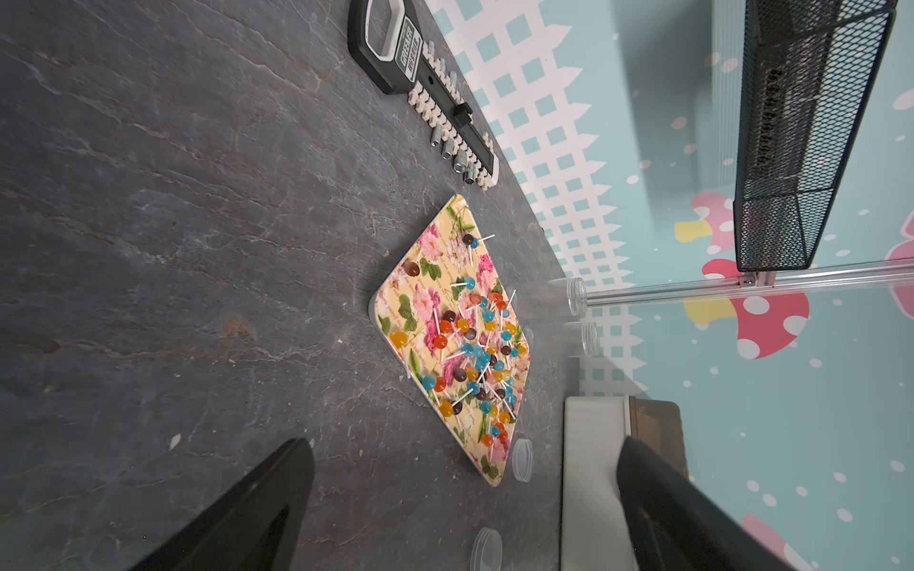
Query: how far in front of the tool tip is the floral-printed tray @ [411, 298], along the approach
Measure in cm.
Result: 21.8 cm
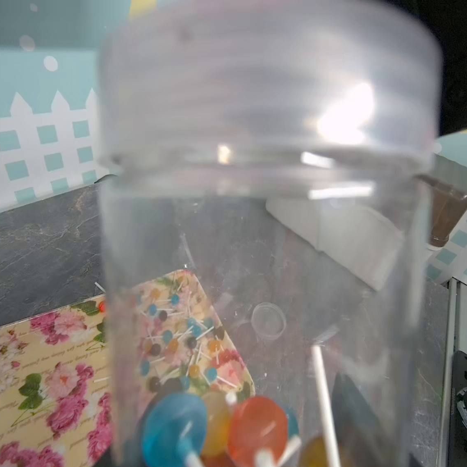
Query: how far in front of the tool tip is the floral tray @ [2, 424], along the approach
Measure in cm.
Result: 9.9 cm
